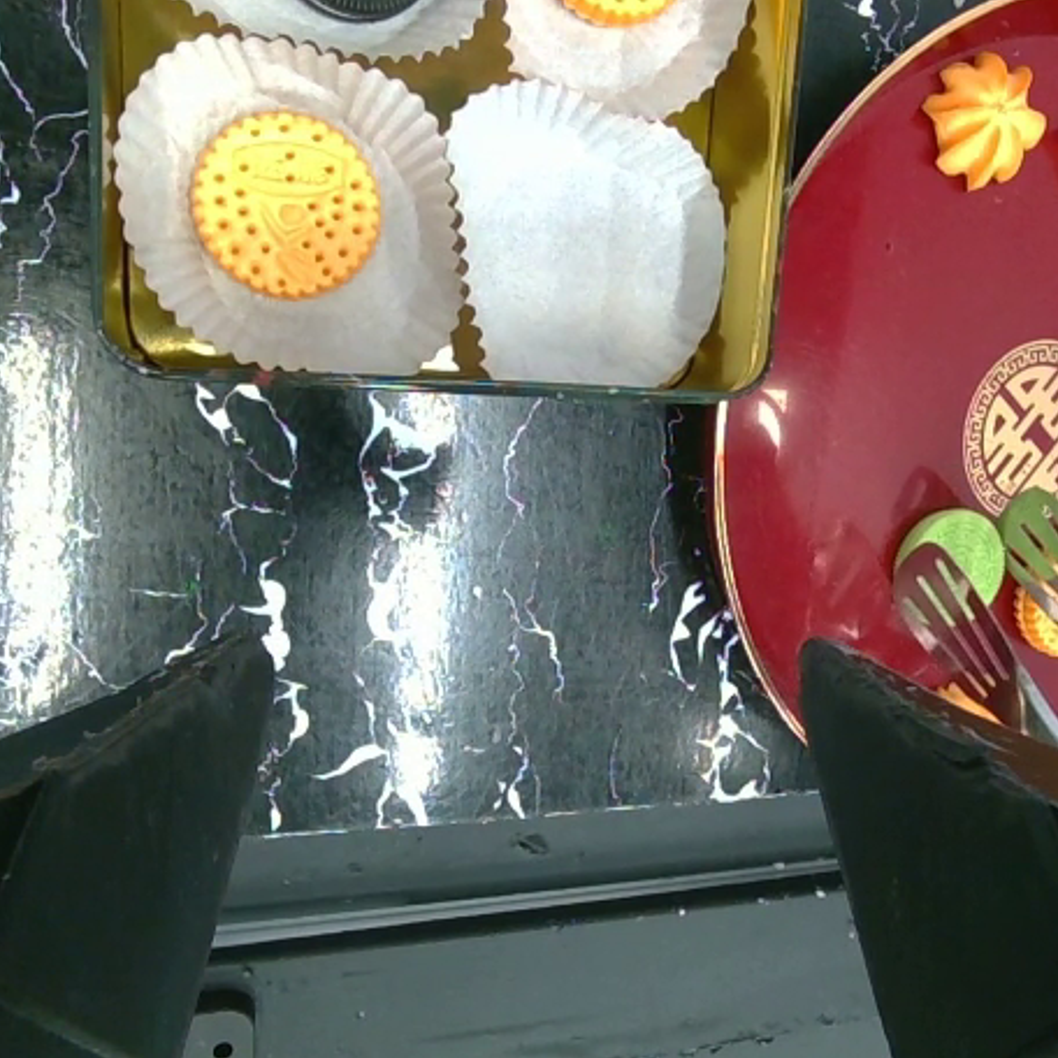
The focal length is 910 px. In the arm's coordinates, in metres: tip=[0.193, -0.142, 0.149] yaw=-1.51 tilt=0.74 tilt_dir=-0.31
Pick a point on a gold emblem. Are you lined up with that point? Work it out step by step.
Gold emblem: at (1035, 425)
Going straight down, the gripper lands at: (400, 515)
Error right in the picture ~ 0.243 m
Error up in the picture ~ 0.026 m
Picture right, in the arm's axes = (cos(yaw), sin(yaw)) = (cos(-1.51), sin(-1.51)) = (0.061, -0.998)
Picture up, in the arm's axes = (-sin(yaw), cos(yaw)) = (0.998, 0.061)
Move = error right * picture right + error up * picture up = 0.243 * (0.061, -0.998) + 0.026 * (0.998, 0.061) = (0.041, -0.241) m
Goal = tip + move = (0.193, -0.142) + (0.041, -0.241) = (0.234, -0.383) m
Distance to move = sqrt(0.041**2 + (-0.241)**2) = 0.244 m
Lined up (within 0.02 m)? 0.244 >= 0.02, so no
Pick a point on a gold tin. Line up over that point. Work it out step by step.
Gold tin: at (762, 182)
Going straight down, the gripper lands at: (400, 515)
Error right in the picture ~ 0.098 m
Error up in the picture ~ 0.099 m
Picture right, in the arm's axes = (cos(yaw), sin(yaw)) = (cos(-1.51), sin(-1.51)) = (0.061, -0.998)
Picture up, in the arm's axes = (-sin(yaw), cos(yaw)) = (0.998, 0.061)
Move = error right * picture right + error up * picture up = 0.098 * (0.061, -0.998) + 0.099 * (0.998, 0.061) = (0.105, -0.092) m
Goal = tip + move = (0.193, -0.142) + (0.105, -0.092) = (0.298, -0.234) m
Distance to move = sqrt(0.105**2 + (-0.092)**2) = 0.140 m
Lined up before the move (within 0.02 m)? 0.140 >= 0.02, so no
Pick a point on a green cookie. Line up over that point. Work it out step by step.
Green cookie: at (950, 541)
Going straight down, the gripper lands at: (400, 515)
Error right in the picture ~ 0.201 m
Error up in the picture ~ -0.015 m
Picture right, in the arm's axes = (cos(yaw), sin(yaw)) = (cos(-1.51), sin(-1.51)) = (0.061, -0.998)
Picture up, in the arm's axes = (-sin(yaw), cos(yaw)) = (0.998, 0.061)
Move = error right * picture right + error up * picture up = 0.201 * (0.061, -0.998) + (-0.015) * (0.998, 0.061) = (-0.003, -0.202) m
Goal = tip + move = (0.193, -0.142) + (-0.003, -0.202) = (0.190, -0.344) m
Distance to move = sqrt((-0.003)**2 + (-0.202)**2) = 0.202 m
Lined up before the move (within 0.02 m)? 0.202 >= 0.02, so no
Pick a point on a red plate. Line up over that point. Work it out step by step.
Red plate: at (896, 321)
Going straight down, the gripper lands at: (400, 515)
Error right in the picture ~ 0.175 m
Error up in the picture ~ 0.063 m
Picture right, in the arm's axes = (cos(yaw), sin(yaw)) = (cos(-1.51), sin(-1.51)) = (0.061, -0.998)
Picture up, in the arm's axes = (-sin(yaw), cos(yaw)) = (0.998, 0.061)
Move = error right * picture right + error up * picture up = 0.175 * (0.061, -0.998) + 0.063 * (0.998, 0.061) = (0.074, -0.171) m
Goal = tip + move = (0.193, -0.142) + (0.074, -0.171) = (0.267, -0.313) m
Distance to move = sqrt(0.074**2 + (-0.171)**2) = 0.186 m
Lined up before the move (within 0.02 m)? 0.186 >= 0.02, so no
